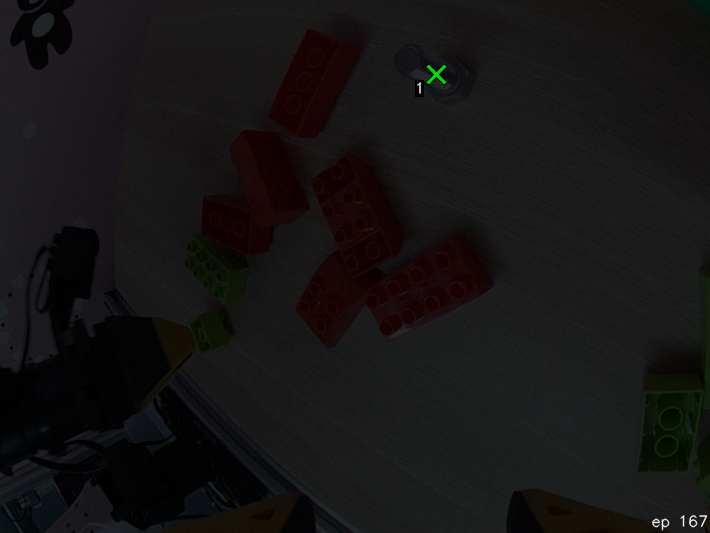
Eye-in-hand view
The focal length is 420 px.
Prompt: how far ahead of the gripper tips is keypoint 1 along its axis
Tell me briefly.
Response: Around 13.3 cm to go.

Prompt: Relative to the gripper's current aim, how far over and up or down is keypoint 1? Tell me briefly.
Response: I'd say 1.1 cm to the right and 10.3 cm up.

